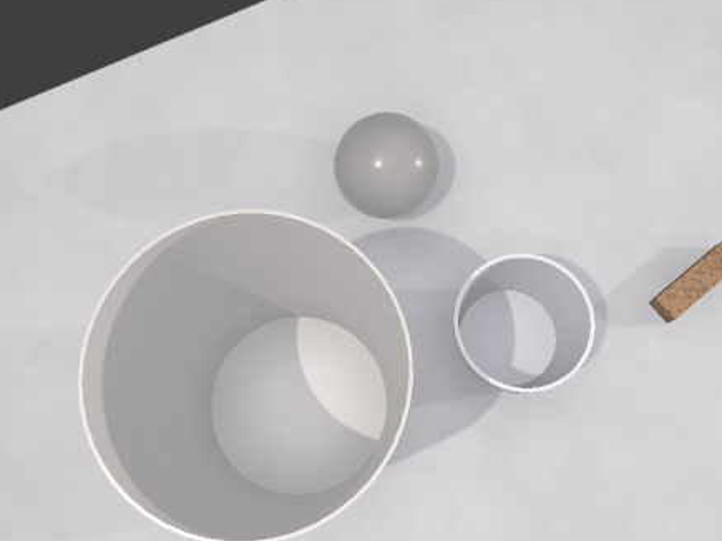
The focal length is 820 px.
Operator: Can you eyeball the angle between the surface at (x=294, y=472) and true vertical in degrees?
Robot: About 90 degrees.
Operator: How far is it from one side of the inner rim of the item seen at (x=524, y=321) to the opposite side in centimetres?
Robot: About 7.3 centimeters.
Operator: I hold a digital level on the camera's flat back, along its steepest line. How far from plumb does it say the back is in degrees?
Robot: About 77 degrees.
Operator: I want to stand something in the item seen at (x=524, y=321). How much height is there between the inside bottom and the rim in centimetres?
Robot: About 6.3 centimeters.
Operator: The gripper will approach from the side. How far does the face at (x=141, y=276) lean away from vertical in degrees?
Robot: About 1 degree.
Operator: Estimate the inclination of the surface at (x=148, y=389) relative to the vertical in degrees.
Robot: About 2 degrees.
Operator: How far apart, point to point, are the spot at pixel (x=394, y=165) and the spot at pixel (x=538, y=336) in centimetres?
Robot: About 14.3 centimeters.
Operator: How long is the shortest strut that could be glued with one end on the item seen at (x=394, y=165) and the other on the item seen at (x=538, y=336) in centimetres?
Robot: About 5.9 centimeters.
